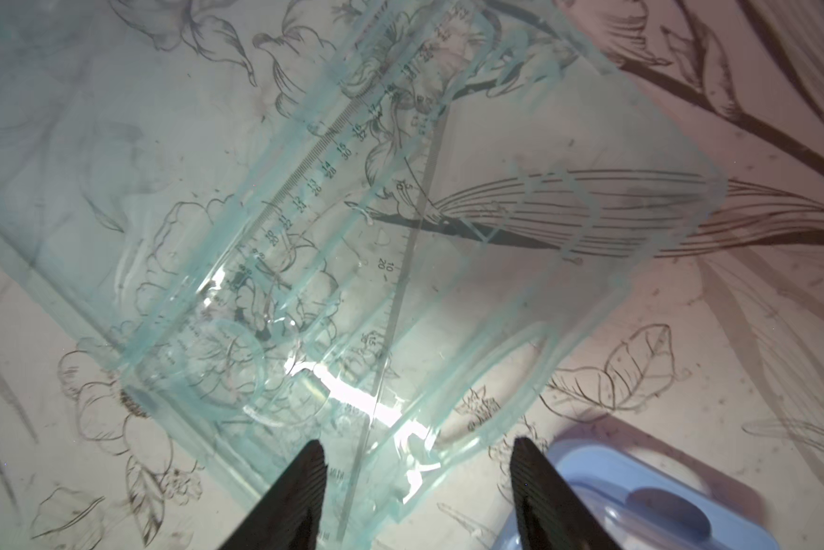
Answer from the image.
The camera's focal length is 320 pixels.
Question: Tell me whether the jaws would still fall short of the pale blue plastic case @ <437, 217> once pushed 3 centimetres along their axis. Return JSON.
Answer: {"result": true}

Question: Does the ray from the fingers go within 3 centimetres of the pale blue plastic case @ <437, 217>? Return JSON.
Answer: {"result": false}

